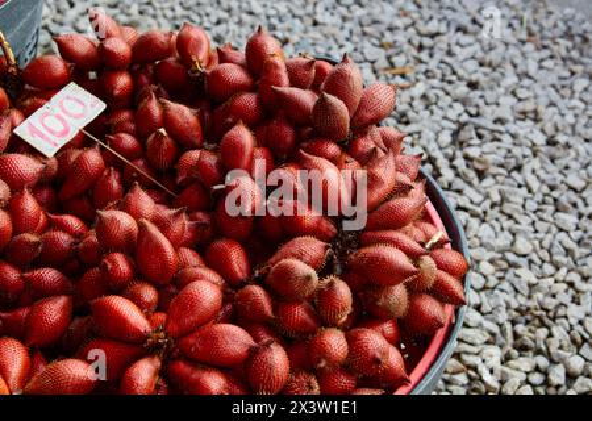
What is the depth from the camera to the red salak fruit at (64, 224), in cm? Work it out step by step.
Opposite edges: (46, 214), (87, 231)
Real span parallel to the image plane: about 3.8 cm
Span in the image = sqrt((87 - 46)^2 + (231 - 214)^2) = 44 px
Focal length: about 1300 px
Depth = focal length * real span / span in the image = 1300 * 3.8 / 44 = 112.3 cm
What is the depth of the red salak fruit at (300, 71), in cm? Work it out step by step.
Opposite edges: (300, 56), (300, 88)
Real span parallel to the image plane: about 2.8 cm
Span in the image = 88 - 56 = 32 px
Depth = focal length * real span / span in the image = 1300 * 2.8 / 32 = 113.7 cm
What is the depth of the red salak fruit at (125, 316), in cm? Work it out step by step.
Opposite edges: (91, 319), (148, 320)
Real span parallel to the image plane: about 4.3 cm
Span in the image = sqrt((148 - 91)^2 + (320 - 319)^2) = 57 px
Depth = focal length * real span / span in the image = 1300 * 4.3 / 57 = 98.1 cm
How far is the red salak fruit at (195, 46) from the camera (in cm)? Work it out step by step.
Opposite edges: (190, 24), (190, 67)
Real span parallel to the image plane: about 4.0 cm
Span in the image = 67 - 24 = 43 px
Depth = focal length * real span / span in the image = 1300 * 4.0 / 43 = 120.9 cm
